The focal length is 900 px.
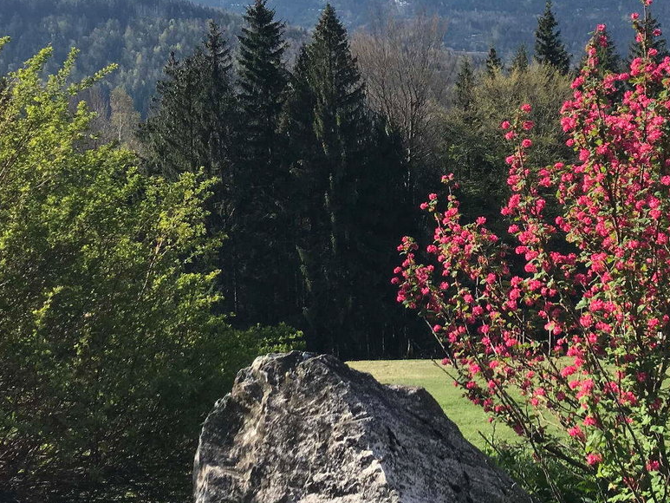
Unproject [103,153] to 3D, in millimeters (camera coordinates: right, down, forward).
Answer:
(-2652, -1150, 10949)

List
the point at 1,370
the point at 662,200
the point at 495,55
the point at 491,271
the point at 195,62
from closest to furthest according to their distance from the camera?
1. the point at 662,200
2. the point at 491,271
3. the point at 1,370
4. the point at 195,62
5. the point at 495,55

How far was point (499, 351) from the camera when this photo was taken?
712cm

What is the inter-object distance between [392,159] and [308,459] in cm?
4276

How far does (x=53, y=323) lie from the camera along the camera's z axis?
902 cm

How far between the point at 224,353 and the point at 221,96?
1513 inches

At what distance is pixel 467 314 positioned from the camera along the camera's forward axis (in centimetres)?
733

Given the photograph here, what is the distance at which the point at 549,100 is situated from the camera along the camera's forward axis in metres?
44.3

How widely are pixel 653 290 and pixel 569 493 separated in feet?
7.65

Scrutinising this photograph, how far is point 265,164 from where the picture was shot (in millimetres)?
47993

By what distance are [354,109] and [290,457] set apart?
4161 cm

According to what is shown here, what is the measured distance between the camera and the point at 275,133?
1897 inches

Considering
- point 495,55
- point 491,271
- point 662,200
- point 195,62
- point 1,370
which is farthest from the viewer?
point 495,55

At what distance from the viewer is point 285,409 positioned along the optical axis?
7.30 metres

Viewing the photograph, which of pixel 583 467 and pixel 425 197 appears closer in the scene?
pixel 583 467

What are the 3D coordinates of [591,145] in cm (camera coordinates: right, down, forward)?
(193, -80, 659)

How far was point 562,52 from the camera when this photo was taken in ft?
185

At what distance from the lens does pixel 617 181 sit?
253 inches

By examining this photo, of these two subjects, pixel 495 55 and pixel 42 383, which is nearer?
pixel 42 383

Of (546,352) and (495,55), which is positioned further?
(495,55)

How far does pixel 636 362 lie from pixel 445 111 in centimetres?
4571

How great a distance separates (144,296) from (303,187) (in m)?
37.3

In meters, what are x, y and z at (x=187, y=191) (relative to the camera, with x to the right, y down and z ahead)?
(-1.72, -0.73, 11.07)
